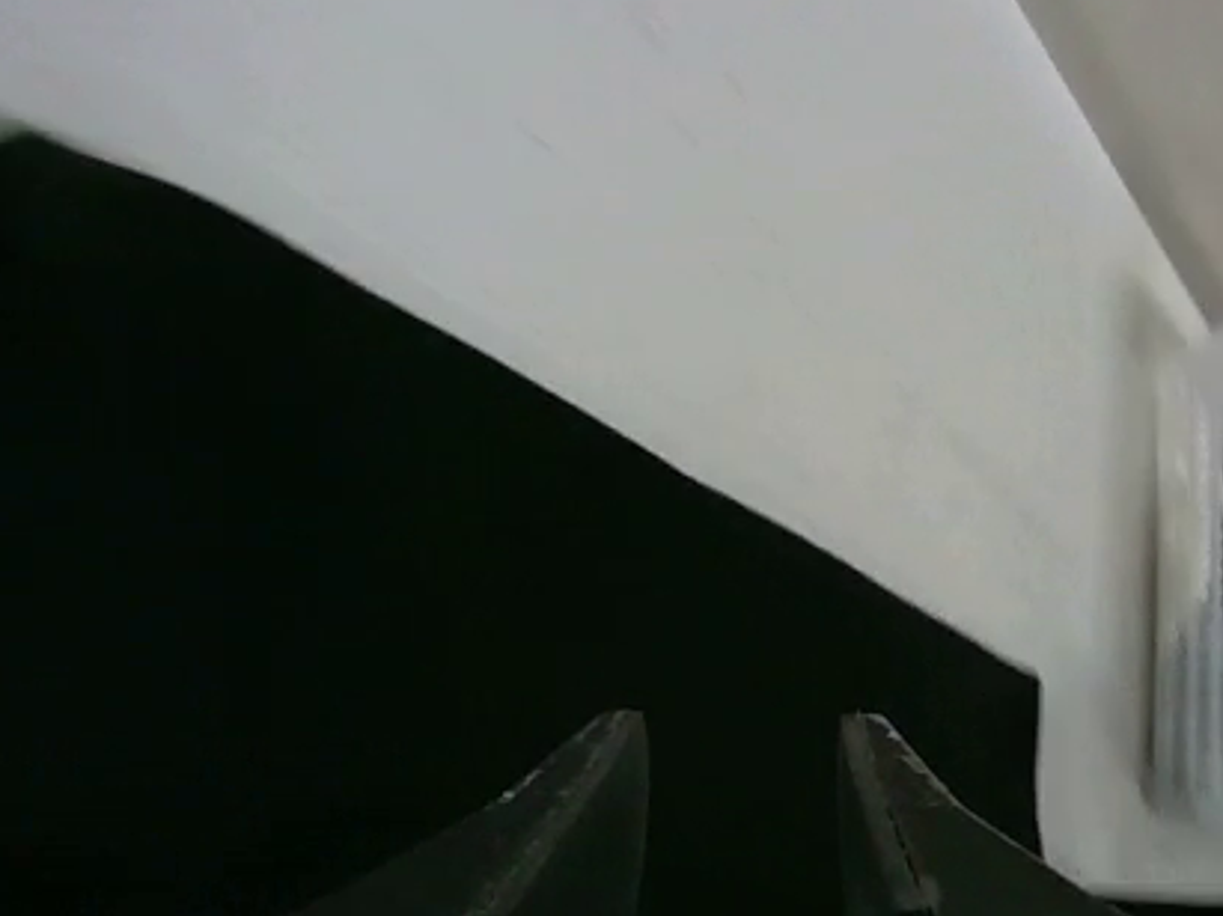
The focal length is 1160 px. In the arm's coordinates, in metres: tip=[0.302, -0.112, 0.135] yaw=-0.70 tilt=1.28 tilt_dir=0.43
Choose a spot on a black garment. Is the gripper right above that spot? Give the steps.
Black garment: pixel (236, 578)
Going straight down, the gripper lands at: (224, 762)
Error right in the image ~ -0.001 m
Error up in the image ~ 0.036 m
Image right, in the arm's axes = (cos(yaw), sin(yaw)) = (cos(-0.70), sin(-0.70)) = (0.765, -0.644)
Image up, in the arm's axes = (-sin(yaw), cos(yaw)) = (0.644, 0.765)
Move = error right * image right + error up * image up = -0.001 * (0.765, -0.644) + 0.036 * (0.644, 0.765) = (0.022, 0.028) m
Target = tip + move = (0.302, -0.112) + (0.022, 0.028) = (0.324, -0.084) m
Distance to move = sqrt(0.022**2 + 0.028**2) = 0.036 m
Lined up (within 0.02 m)? 0.036 >= 0.02, so no
